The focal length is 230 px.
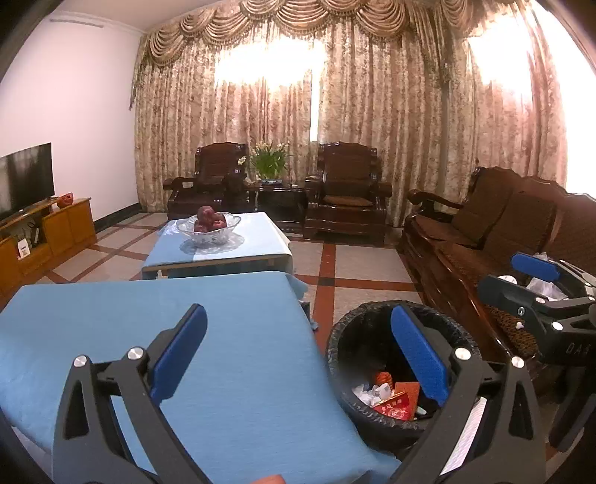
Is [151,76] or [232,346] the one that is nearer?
[232,346]

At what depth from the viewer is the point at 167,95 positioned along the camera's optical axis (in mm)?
2582

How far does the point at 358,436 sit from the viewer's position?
25.1 centimetres

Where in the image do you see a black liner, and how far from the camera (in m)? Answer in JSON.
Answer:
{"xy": [343, 335], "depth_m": 0.430}

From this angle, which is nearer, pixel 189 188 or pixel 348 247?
pixel 348 247

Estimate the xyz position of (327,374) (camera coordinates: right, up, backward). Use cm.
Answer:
(5.0, -23.9, -37.0)

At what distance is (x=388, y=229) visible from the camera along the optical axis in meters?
2.67

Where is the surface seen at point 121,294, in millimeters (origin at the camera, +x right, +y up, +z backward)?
(-546, -154, -531)

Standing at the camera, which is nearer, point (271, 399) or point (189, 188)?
point (271, 399)

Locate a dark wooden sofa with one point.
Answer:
(503, 231)

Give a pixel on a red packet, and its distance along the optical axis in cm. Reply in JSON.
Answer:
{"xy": [395, 406], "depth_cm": 39.6}

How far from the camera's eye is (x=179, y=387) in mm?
310

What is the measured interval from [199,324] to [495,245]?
1.70 metres

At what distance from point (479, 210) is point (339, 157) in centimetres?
167.5

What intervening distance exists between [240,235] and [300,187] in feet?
4.72

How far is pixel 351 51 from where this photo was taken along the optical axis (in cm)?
210.4

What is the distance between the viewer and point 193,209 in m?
2.31

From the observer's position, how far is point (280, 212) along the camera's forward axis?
2501 mm

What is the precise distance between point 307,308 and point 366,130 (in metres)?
2.35

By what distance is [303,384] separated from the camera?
1.146 feet

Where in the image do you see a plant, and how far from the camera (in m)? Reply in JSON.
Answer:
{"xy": [270, 162], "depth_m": 2.248}
